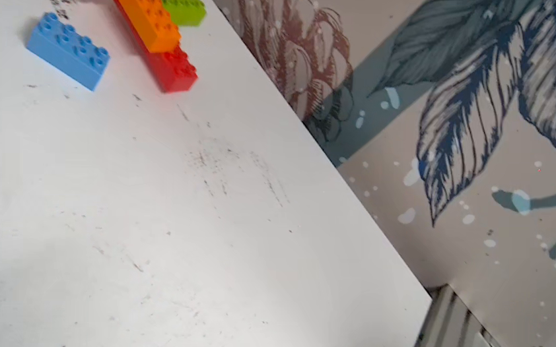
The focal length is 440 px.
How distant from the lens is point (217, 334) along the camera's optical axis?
1.075 ft

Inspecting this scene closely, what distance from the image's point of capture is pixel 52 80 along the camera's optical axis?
352 millimetres

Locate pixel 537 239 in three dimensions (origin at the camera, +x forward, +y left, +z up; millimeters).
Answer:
(620, -311, -81)

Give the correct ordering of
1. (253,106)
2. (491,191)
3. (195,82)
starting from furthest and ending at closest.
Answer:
1. (491,191)
2. (253,106)
3. (195,82)

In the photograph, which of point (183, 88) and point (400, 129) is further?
point (400, 129)

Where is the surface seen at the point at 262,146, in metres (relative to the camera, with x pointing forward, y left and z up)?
(0.534, 0.023, 0.028)

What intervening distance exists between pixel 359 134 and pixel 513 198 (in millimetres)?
203

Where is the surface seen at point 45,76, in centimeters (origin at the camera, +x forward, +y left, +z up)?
(35.0, 19.4, 7.6)

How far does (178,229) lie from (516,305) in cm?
50.5

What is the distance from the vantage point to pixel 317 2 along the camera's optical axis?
2.188 ft

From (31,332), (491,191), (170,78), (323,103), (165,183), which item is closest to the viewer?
(31,332)

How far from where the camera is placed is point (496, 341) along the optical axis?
0.679m

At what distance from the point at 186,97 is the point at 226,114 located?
0.055 meters

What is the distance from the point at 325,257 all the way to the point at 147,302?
0.243 meters

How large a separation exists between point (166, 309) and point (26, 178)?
0.433ft

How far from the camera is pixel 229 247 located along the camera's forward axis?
39.6cm

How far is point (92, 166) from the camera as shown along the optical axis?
331mm

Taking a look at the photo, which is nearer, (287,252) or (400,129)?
(287,252)

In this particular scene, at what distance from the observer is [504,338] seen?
675 millimetres

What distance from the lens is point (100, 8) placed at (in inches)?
17.96

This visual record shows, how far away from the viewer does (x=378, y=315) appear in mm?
512

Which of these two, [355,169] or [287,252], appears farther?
[355,169]

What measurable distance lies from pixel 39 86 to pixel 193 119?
164 millimetres
